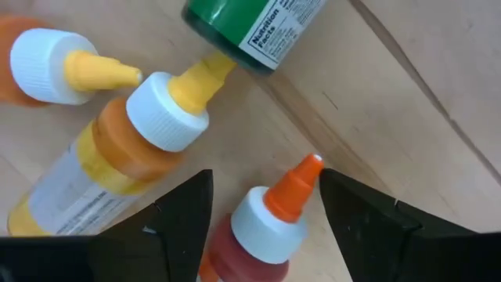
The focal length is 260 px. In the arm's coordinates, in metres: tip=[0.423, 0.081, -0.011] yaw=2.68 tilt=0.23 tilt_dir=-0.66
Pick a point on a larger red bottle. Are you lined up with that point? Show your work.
Larger red bottle: at (260, 234)
Where the gripper would land: (275, 184)
Error right in the picture ≈ -0.001 m
Error up in the picture ≈ -0.008 m
Picture right, in the arm's axes = (cos(yaw), sin(yaw)) = (cos(2.68), sin(2.68)) = (-0.895, 0.445)
Picture up, in the arm's axes = (-sin(yaw), cos(yaw)) = (-0.445, -0.895)
Move = error right × picture right + error up × picture up = -0.001 × (-0.895, 0.445) + (-0.008) × (-0.445, -0.895) = (0.004, 0.007) m
Target = tip + move = (0.423, 0.081) + (0.004, 0.007) = (0.427, 0.088) m
Length of the move = √(0.004² + 0.007²) = 0.008 m
Lined up (within 0.02 m)? 0.008 < 0.02, so yes
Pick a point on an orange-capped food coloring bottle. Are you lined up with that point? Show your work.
Orange-capped food coloring bottle: at (138, 124)
Where the gripper would land: (275, 184)
Error right in the picture ≈ -0.039 m
Error up in the picture ≈ 0.032 m
Picture right, in the arm's axes = (cos(yaw), sin(yaw)) = (cos(2.68), sin(2.68)) = (-0.895, 0.445)
Picture up, in the arm's axes = (-sin(yaw), cos(yaw)) = (-0.445, -0.895)
Move = error right × picture right + error up × picture up = -0.039 × (-0.895, 0.445) + 0.032 × (-0.445, -0.895) = (0.021, -0.046) m
Target = tip + move = (0.423, 0.081) + (0.021, -0.046) = (0.444, 0.035) m
Length of the move = √(0.021² + (-0.046)²) = 0.051 m
Lined up (within 0.02 m)? 0.051 ≥ 0.02, so no
